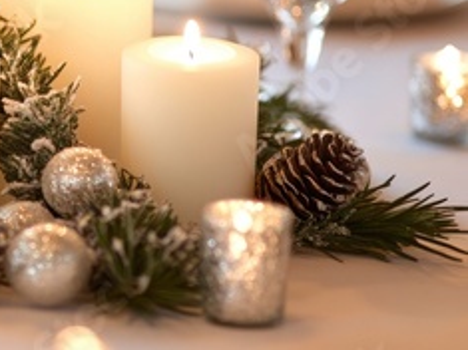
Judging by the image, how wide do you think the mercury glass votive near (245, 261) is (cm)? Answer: 4.3 cm.
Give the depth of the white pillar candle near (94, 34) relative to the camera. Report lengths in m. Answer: 1.454 m.
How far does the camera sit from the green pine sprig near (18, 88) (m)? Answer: 1.413 m.
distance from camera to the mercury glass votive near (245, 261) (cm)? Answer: 126.0 cm.
